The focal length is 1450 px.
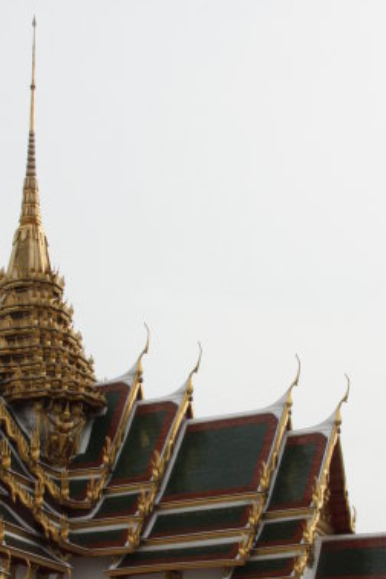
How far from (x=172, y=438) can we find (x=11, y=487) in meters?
4.60

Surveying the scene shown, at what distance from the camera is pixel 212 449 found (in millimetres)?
32676

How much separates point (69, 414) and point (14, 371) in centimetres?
182

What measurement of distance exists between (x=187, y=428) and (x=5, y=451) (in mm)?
4981

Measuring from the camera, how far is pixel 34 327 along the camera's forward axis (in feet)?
114

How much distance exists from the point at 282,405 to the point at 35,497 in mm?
6016

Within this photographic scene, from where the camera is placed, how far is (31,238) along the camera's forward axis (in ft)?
126

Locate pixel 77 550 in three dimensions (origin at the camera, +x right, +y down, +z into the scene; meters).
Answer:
(-2.44, 5.48, 30.10)

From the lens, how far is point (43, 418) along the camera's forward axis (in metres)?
33.3

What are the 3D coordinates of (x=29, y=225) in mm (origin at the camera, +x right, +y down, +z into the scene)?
(-4348, -1669, 38996)

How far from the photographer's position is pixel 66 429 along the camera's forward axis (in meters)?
32.8

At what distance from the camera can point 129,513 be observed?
1209 inches

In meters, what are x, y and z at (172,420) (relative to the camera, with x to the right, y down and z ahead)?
(-0.47, 3.00, 33.06)

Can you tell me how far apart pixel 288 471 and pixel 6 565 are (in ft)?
25.2

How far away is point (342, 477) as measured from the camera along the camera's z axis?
111 feet

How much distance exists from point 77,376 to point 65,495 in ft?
11.0

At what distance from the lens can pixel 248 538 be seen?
29142mm

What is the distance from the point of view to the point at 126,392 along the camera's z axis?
112 ft
